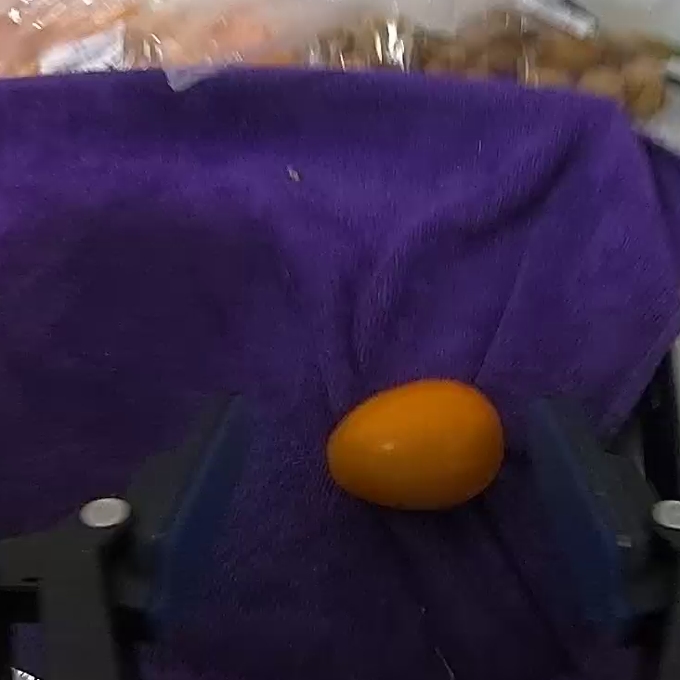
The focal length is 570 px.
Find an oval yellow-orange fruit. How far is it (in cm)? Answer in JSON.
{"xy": [422, 443], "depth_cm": 12.2}
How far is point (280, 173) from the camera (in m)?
0.215
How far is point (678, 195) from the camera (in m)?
0.190
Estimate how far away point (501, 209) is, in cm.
18.6
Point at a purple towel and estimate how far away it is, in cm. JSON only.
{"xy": [123, 246], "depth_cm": 19.6}
